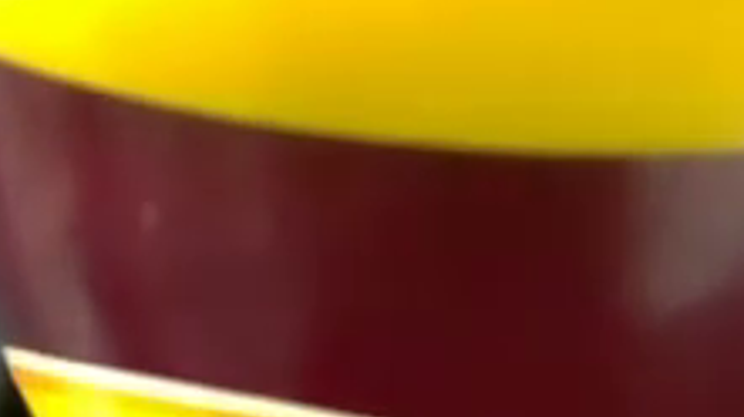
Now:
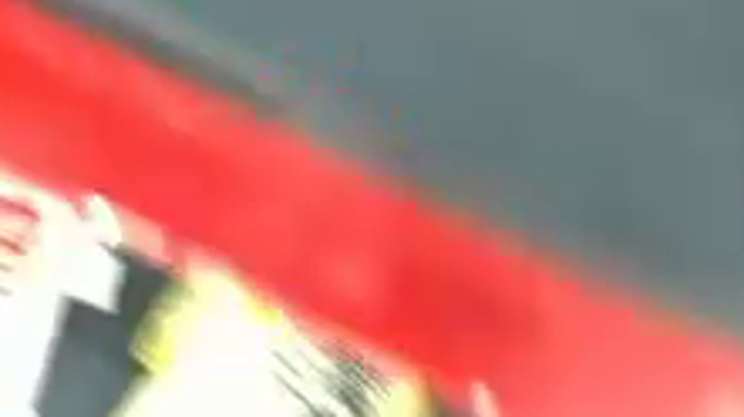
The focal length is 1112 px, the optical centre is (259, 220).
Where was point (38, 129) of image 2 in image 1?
out of view
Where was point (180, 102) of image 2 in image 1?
out of view
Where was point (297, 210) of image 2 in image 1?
out of view
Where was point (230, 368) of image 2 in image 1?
out of view
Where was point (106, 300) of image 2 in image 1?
out of view
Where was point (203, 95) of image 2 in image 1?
out of view
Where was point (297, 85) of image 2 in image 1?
out of view
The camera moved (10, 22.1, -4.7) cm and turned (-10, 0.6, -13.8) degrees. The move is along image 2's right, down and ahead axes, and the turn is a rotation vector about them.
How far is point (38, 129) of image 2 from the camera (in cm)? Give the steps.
In image 1: out of view, so can't triangulate
Estimated depth ~ 23.2 cm
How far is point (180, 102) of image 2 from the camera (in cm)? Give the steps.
In image 1: out of view, so can't triangulate
Estimated depth ~ 22.4 cm
